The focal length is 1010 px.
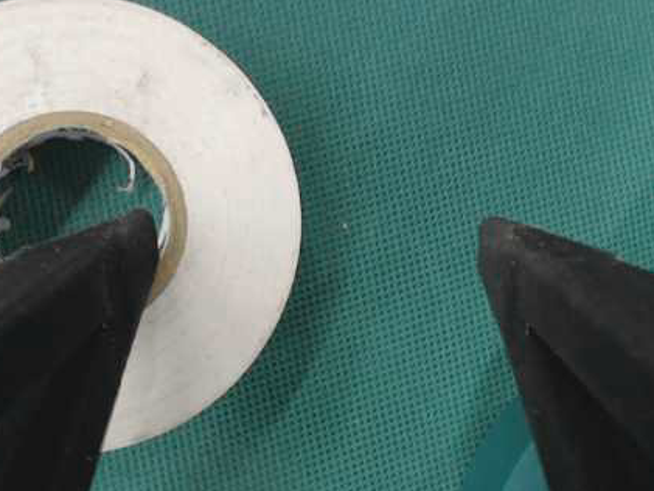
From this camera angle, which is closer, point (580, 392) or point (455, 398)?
point (580, 392)

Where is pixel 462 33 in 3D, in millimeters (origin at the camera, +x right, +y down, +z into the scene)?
(26, -41, 195)

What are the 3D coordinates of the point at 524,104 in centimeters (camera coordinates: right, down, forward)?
(3.9, -2.8, 19.8)

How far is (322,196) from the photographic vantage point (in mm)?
190

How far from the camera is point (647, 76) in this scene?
0.204 m

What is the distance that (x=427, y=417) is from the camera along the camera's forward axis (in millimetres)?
196

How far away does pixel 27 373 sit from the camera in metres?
0.104

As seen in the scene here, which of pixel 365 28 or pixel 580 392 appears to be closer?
pixel 580 392

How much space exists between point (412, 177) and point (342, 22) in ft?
0.106

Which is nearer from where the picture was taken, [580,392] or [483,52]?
[580,392]

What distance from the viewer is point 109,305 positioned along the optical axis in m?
0.132

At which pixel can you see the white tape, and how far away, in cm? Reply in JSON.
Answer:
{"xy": [64, 201], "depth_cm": 17.9}

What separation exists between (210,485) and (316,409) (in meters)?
0.024

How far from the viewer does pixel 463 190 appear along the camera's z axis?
19.6cm

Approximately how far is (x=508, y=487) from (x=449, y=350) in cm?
2.9

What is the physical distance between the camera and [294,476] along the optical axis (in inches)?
7.48

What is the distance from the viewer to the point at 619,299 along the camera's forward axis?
0.360 ft

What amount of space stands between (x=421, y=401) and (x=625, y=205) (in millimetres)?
57
